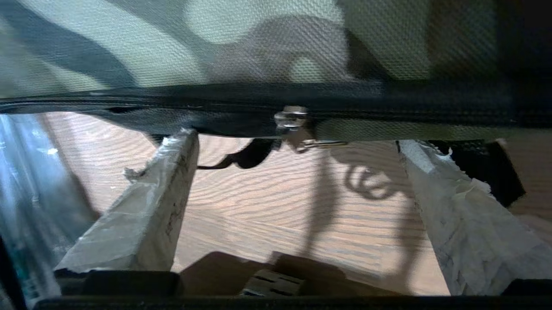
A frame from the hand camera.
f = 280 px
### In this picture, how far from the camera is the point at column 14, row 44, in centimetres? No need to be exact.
10 centimetres

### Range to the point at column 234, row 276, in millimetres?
399 millimetres

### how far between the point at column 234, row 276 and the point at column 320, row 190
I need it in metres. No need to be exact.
0.20 metres

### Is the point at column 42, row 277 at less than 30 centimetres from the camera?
No

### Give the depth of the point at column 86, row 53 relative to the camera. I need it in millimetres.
101 millimetres

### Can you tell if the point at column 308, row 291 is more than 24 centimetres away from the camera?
Yes

